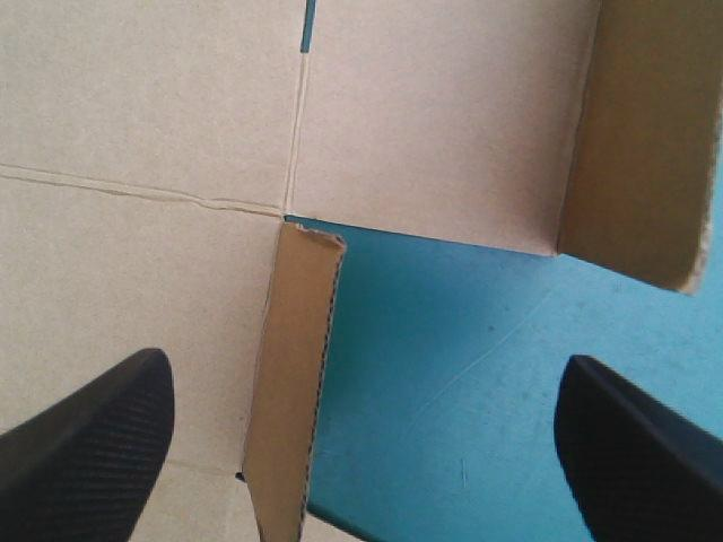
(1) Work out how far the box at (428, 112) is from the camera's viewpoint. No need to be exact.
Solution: 21 centimeters
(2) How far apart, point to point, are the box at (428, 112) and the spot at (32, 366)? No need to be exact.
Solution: 18 centimeters
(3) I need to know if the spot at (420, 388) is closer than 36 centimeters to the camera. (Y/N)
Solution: Y
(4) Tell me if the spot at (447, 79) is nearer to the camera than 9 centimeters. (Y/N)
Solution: N
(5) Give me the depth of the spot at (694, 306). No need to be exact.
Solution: 21 centimeters
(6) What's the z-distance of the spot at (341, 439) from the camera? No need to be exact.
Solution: 22 centimeters
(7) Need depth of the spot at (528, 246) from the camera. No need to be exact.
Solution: 21 centimeters
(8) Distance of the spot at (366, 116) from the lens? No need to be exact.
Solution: 21 centimeters
